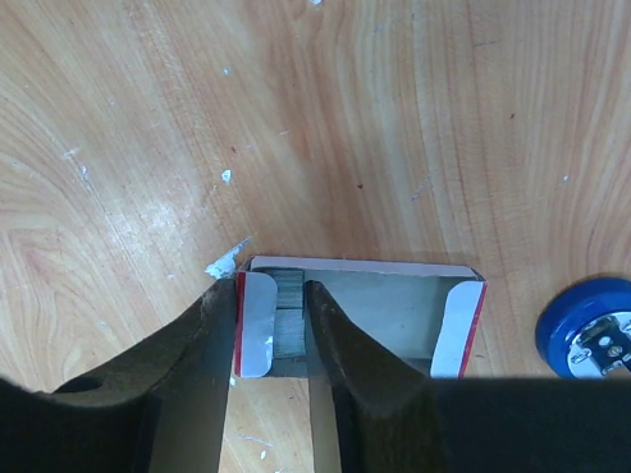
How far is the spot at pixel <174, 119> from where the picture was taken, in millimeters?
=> I'd estimate 132 millimeters.
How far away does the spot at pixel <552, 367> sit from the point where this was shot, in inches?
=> That's 6.5 inches.
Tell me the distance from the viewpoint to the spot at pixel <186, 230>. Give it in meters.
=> Somewhere near 0.145 meters.
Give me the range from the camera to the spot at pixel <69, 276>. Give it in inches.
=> About 5.9 inches from the camera.
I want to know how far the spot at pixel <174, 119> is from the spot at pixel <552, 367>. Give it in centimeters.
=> I'd say 14.1 centimeters.
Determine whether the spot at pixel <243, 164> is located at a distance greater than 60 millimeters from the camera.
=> yes
